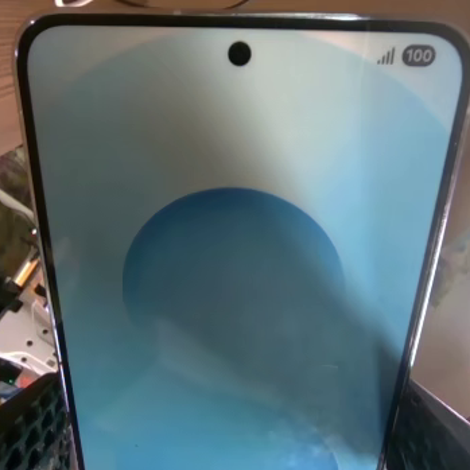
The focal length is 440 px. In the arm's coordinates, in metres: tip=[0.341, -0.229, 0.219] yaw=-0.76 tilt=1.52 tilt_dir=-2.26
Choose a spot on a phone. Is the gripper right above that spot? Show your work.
Phone: at (237, 256)
Where the gripper would land: (216, 391)
Offset right in the image: about 0.029 m
Offset up in the image: about 0.004 m
Image right, in the arm's axes = (cos(yaw), sin(yaw)) = (cos(-0.76), sin(-0.76)) = (0.725, -0.689)
Image up, in the arm's axes = (-sin(yaw), cos(yaw)) = (0.689, 0.725)
Move = offset right * image right + offset up * image up = 0.029 * (0.725, -0.689) + 0.004 * (0.689, 0.725) = (0.024, -0.017) m
Target = tip + move = (0.341, -0.229) + (0.024, -0.017) = (0.365, -0.246) m
Length of the move = sqrt(0.024^2 + (-0.017)^2) = 0.029 m
Lined up (within 0.02 m)? 0.029 >= 0.02, so no
